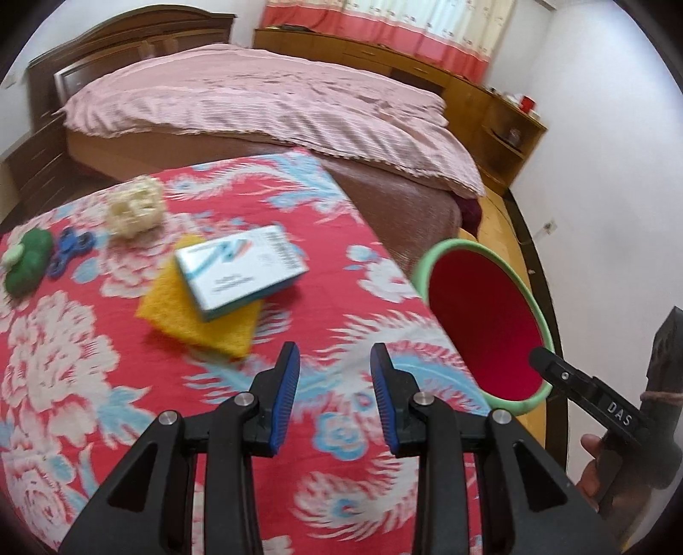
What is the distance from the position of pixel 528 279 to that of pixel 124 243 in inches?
68.56

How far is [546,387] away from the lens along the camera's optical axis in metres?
0.223

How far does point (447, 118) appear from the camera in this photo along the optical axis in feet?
6.991

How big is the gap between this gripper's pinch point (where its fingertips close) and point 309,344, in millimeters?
63

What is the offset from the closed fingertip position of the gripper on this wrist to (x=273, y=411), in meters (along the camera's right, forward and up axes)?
(-0.021, -0.055, -0.007)

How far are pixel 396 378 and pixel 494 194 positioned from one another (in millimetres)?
2396

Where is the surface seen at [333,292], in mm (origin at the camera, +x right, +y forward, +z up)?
(-4, 223, -8)

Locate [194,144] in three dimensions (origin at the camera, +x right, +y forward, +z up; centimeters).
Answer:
(-41.3, 59.5, 39.7)

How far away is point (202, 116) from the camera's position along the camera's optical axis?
58.6 centimetres

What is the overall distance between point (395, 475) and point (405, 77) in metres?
2.999

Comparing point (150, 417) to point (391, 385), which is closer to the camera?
point (391, 385)

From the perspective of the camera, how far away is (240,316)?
0.171 m

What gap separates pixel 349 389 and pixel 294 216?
0.183 meters

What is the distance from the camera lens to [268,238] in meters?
0.197

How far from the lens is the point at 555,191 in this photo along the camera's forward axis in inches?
46.74

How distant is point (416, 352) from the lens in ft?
0.670

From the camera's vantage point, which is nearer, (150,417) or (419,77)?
(150,417)

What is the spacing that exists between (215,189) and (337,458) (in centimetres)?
29.5

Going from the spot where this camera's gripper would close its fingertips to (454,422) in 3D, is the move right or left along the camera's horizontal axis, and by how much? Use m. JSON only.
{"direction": "right", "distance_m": 0.035}

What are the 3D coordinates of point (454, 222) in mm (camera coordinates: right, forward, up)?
(305, 631, 157)

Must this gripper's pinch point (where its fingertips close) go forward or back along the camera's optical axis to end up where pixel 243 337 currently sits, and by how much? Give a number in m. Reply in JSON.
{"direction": "forward", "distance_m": 0.037}

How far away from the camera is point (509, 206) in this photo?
5.816 ft

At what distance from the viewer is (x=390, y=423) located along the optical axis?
0.076 metres

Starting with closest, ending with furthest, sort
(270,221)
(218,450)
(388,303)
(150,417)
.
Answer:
(218,450), (150,417), (388,303), (270,221)

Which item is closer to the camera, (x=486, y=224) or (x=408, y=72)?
(x=486, y=224)

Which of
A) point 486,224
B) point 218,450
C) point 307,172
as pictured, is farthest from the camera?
point 486,224

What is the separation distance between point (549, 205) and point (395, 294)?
1734 millimetres
